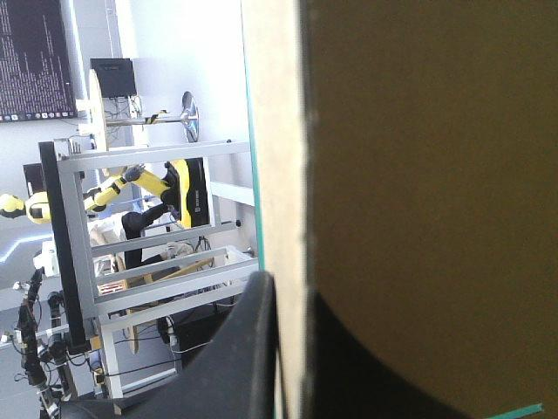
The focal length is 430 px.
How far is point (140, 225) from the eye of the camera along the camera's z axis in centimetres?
314.6

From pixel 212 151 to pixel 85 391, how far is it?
1181 millimetres

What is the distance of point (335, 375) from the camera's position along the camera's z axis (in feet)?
0.23

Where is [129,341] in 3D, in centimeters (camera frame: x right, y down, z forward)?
(-78.6, 82.6, 233.4)

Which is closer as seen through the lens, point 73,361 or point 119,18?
point 73,361

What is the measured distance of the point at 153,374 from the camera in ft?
7.05

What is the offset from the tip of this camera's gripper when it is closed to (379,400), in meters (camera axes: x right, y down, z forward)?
(0.013, -0.002, -0.059)

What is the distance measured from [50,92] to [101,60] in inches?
22.86

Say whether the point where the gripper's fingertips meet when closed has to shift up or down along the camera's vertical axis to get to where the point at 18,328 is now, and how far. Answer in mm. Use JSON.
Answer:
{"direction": "down", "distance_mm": 502}

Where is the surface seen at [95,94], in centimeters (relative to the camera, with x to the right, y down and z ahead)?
(-117.0, -60.6, 281.8)

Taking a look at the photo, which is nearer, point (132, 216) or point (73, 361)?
point (73, 361)

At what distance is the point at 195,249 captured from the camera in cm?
325.5

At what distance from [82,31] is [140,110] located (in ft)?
3.08

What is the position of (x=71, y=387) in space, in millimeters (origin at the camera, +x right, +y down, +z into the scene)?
(-815, 796, 1742)

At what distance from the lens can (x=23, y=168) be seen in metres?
4.02

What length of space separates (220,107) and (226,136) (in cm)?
19.2

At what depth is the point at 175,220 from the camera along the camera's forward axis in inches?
133.95

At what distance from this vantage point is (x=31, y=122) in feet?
13.78

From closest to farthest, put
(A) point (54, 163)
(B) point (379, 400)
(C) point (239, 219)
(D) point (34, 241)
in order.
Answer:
1. (B) point (379, 400)
2. (A) point (54, 163)
3. (C) point (239, 219)
4. (D) point (34, 241)

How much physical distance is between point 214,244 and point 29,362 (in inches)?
69.57

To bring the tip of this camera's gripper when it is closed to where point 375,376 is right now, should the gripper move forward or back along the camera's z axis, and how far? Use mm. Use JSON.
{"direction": "back", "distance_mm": 52}

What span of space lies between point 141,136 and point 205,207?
1.40 metres

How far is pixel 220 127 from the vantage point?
9.389ft

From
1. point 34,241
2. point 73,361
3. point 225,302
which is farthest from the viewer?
point 34,241

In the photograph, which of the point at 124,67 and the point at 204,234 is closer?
the point at 204,234

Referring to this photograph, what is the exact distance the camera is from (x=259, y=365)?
2.87 inches

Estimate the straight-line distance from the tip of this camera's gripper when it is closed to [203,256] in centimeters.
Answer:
280.6
